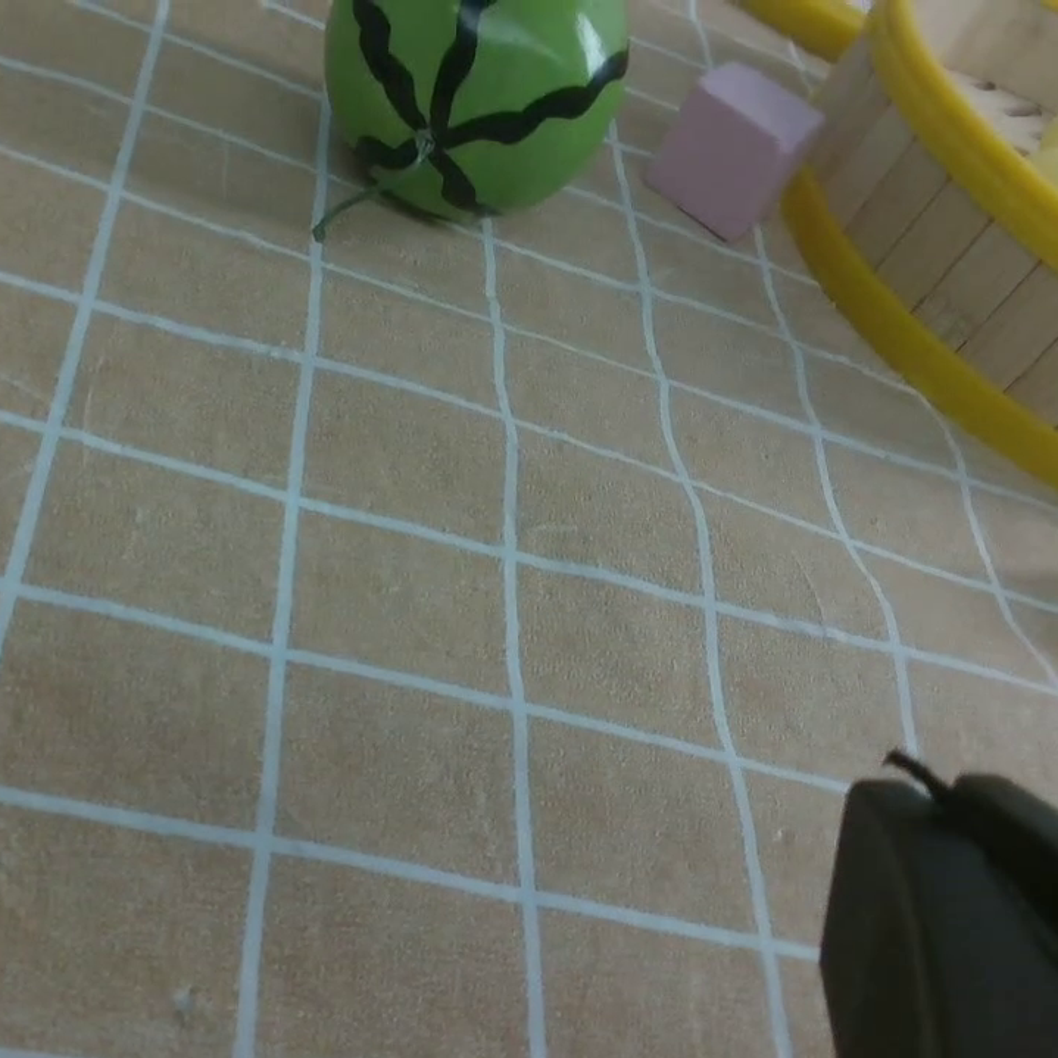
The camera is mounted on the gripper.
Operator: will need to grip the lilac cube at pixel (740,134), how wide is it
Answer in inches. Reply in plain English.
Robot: The physical width of the lilac cube at pixel (740,134) comes out to 1.5 inches.
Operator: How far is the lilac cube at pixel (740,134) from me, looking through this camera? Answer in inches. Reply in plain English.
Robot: The lilac cube at pixel (740,134) appears at a camera distance of 15.6 inches.
